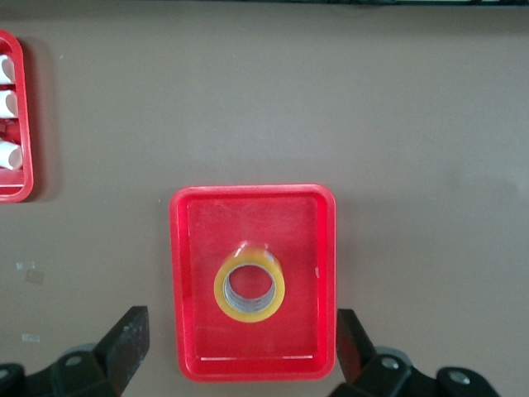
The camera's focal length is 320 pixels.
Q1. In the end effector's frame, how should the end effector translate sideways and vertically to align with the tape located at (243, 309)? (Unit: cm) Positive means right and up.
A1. (-2.3, -15.6)

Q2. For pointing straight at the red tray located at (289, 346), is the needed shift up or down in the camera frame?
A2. down

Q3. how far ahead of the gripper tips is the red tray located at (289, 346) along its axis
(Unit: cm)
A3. 37.2

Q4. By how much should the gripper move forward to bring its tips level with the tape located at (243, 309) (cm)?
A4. 33.2

